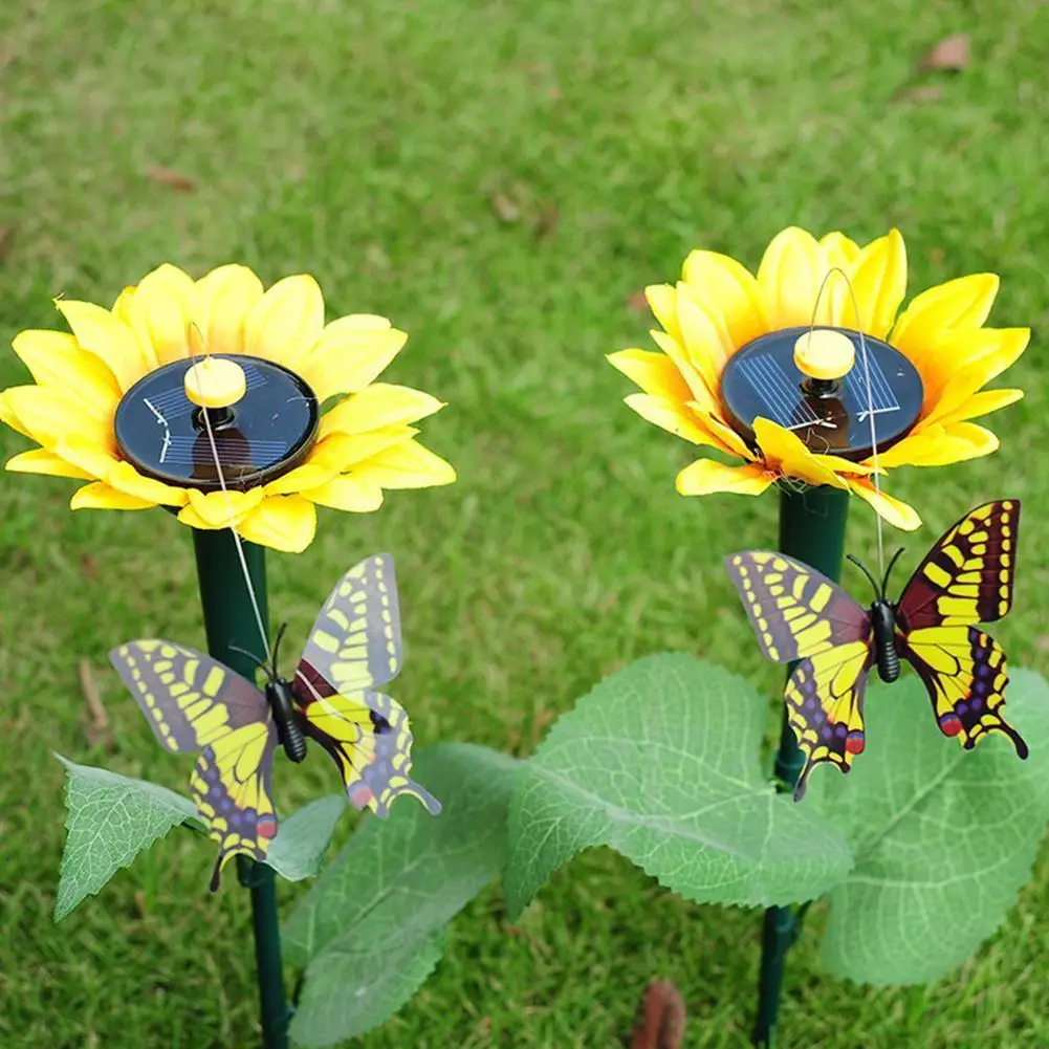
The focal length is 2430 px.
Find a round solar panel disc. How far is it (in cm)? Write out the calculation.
Location: (824, 398)
Opposite edges: (723, 381), (920, 405)
Size in the image = √((920 - 723)² + (405 - 381)²) = 198 px
Actual size ≈ 7.3 cm
Depth = focal length · actual size / size in the image = 2430 · 7.3 / 198 = 89.6 cm
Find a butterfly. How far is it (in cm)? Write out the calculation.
Location: (285, 715)
Opposite edges: (169, 749), (398, 668)
Size in the image = √((398 - 169)² + (749 - 668)²) = 243 px
Actual size ≈ 8.8 cm
Depth = focal length · actual size / size in the image = 2430 · 8.8 / 243 = 88.0 cm
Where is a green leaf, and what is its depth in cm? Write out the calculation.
Location: (671, 793)
Opposite edges: (532, 759), (844, 840)
Size in the image = √((844 - 532)² + (840 - 759)²) = 322 px
Actual size ≈ 13.0 cm
Depth = focal length · actual size / size in the image = 2430 · 13.0 / 322 = 98.1 cm
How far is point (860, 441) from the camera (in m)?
0.867
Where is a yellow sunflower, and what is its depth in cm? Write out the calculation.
Location: (791, 302)
Opposite edges: (609, 358), (1021, 352)
Size in the image = √((1021 - 609)² + (358 - 352)²) = 412 px
Actual size ≈ 15.3 cm
Depth = focal length · actual size / size in the image = 2430 · 15.3 / 412 = 90.2 cm
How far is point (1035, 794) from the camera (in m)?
1.026
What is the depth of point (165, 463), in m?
0.860
